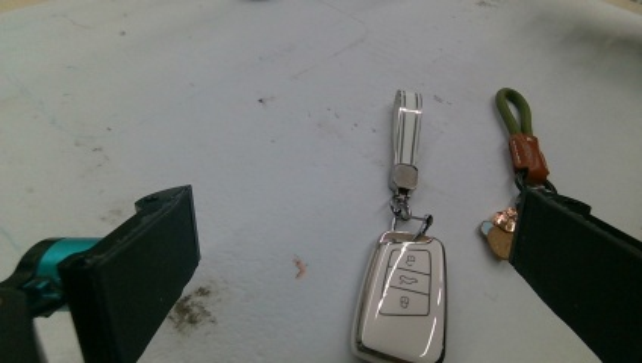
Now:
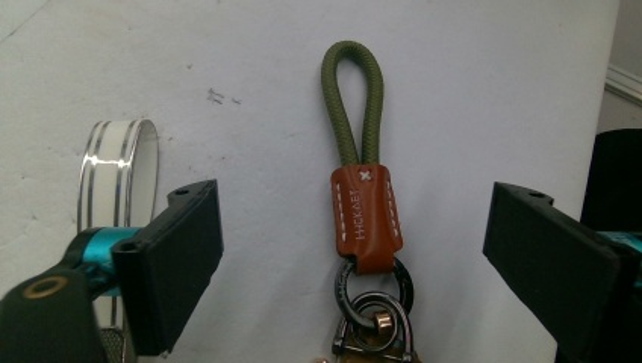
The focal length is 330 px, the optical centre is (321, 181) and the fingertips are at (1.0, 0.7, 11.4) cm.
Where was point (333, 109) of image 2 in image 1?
[505, 115]
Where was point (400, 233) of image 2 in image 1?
[547, 168]
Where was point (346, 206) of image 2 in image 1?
[519, 149]
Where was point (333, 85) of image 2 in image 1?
[505, 106]
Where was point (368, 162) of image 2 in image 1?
[527, 135]
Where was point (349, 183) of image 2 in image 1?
[520, 141]
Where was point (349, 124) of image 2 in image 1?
[513, 121]
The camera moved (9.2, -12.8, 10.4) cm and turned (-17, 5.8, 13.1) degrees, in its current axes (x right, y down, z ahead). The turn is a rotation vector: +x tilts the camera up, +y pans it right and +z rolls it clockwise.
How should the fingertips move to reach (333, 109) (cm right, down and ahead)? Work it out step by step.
In image 1: (505, 115)
Lens distortion: small
Corrected for the turn = (505, 115) rotated by (17, -5.8, -13.1) degrees = (451, -31)
Disparity in y = -31 - 109 = -140 px
Pixels from centre = -31 - 181 = -212 px
Depth = (focal length · move down - pixels from centre · move ahead) / disparity = (330 · (-12.8) - (-212) · 10.4) / (-140) = (-4224 - (-2204.8)) / (-140) = -2019.2 / (-140) = 14.4 cm
Right of the camera = (x - centre x) · depth / focal length = (333 - 321) · 14.4 / 330 = 0.5 cm
Down from the camera = (y - centre y) · depth / focal length = (109 - 181) · 14.4 / 330 = -3.1 cm
From the fingertips = (right, down, depth) - fingertips = (0.5, -3.1, 14.4) - (1.0, 0.7, 11.4) = (-0.5, -3.8, 3.0) cm
Would closing now pinch that exact spot? no
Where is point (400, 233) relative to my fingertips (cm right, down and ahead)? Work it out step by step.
In image 1: (547, 168)
Lens distortion: small
Corrected for the turn = (547, 168) rotated by (17, -5.8, -13.1) degrees = (496, 21)
Disparity in y = 21 - 233 = -212 px
Pixels from centre = 21 - 181 = -160 px
Depth = (focal length · move down - pixels from centre · move ahead) / disparity = (330 · (-12.8) - (-160) · 10.4) / (-212) = (-4224 - (-1664)) / (-212) = -2560 / (-212) = 12.1 cm
Right of the camera = (x - centre x) · depth / focal length = (400 - 321) · 12.1 / 330 = 2.9 cm
Down from the camera = (y - centre y) · depth / focal length = (233 - 181) · 12.1 / 330 = 1.9 cm
From the fingertips = (right, down, depth) - fingertips = (2.9, 1.9, 12.1) - (1.0, 0.7, 11.4) = (1.9, 1.2, 0.7) cm
Would closing now pinch that exact spot? maybe
